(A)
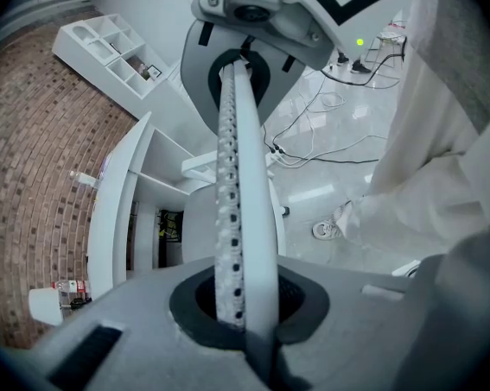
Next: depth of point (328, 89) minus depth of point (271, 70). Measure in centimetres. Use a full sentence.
Behind point (271, 70), at a greater camera distance, sits point (328, 89), by 89.3 cm.

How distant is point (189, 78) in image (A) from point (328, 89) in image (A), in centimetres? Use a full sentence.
The estimated distance from point (189, 78) in image (A) to point (328, 89) in image (A) is 161.9 cm.

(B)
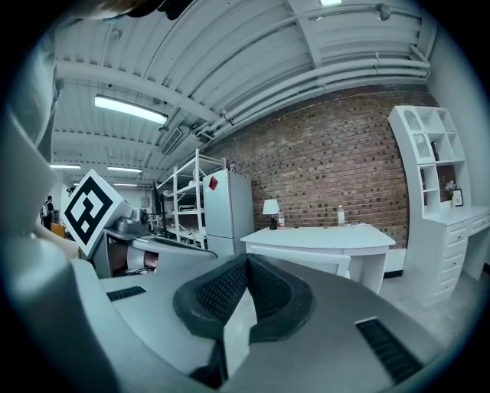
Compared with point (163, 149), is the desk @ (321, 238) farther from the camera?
No

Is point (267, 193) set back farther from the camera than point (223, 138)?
No

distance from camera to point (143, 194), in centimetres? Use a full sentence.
Measured from the camera, point (143, 194) is 442.4 cm away.

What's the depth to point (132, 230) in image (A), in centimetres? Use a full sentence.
The camera's distance to point (132, 230) in image (A) comes out to 92.0 cm.

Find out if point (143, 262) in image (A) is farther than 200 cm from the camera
No

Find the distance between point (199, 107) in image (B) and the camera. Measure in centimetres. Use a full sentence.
Along the camera's viewing axis, point (199, 107) in image (B) is 167.7 cm out.

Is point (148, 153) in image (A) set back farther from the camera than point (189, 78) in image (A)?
Yes

